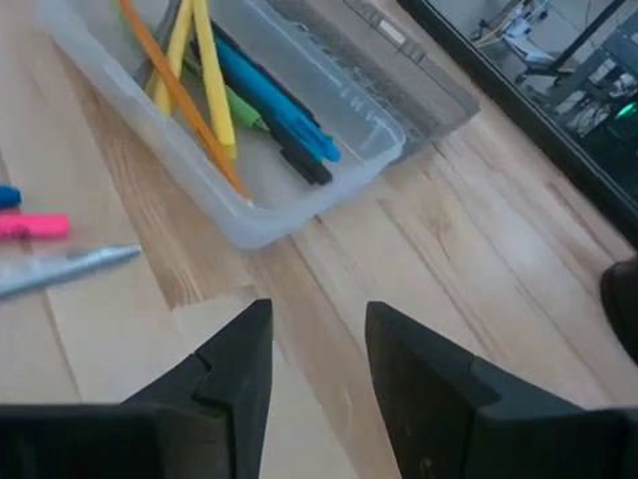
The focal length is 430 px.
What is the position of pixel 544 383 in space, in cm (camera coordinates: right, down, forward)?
(12.9, 8.3, 26.0)

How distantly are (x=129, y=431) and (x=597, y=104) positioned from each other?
328.3 cm

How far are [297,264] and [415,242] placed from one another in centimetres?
9.0

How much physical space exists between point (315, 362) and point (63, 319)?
4.35 inches

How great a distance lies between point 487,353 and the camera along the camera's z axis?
0.834 feet

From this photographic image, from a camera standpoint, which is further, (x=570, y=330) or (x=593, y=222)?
(x=593, y=222)

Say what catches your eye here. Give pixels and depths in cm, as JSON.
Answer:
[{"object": "box", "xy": [251, 147], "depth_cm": 26.5}]

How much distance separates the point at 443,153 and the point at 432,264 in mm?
124

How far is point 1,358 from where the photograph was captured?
0.146 m

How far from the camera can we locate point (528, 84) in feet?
9.627

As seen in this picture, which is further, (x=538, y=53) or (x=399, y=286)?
(x=538, y=53)

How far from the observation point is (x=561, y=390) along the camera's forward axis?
26.3 centimetres

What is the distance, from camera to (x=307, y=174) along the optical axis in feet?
0.863

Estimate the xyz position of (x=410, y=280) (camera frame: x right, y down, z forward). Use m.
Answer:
(0.053, 0.024, 0.260)

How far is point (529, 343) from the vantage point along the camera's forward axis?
0.274m

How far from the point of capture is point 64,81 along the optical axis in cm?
23.4

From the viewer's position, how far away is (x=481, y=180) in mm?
363

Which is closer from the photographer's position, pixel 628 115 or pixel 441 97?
pixel 441 97
